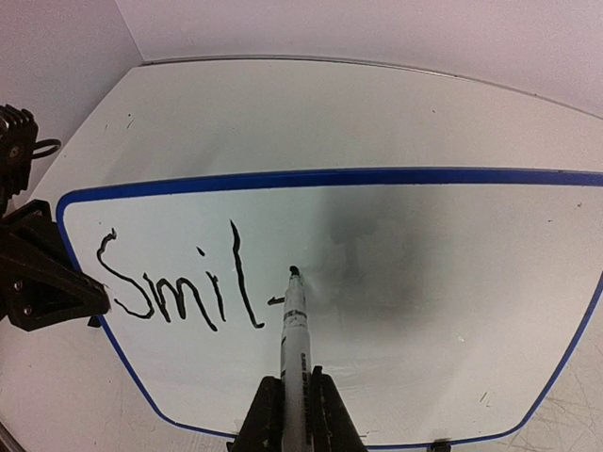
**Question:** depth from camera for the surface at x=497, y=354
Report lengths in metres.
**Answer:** 0.146

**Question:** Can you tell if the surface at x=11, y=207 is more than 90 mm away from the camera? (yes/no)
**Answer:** yes

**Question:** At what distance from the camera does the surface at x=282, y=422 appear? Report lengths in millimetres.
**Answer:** 69

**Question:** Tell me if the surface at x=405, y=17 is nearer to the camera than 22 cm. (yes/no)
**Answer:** no

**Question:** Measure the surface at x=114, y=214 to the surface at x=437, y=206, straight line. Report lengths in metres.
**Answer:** 0.145

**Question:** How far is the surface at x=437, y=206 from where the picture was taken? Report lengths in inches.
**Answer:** 4.6

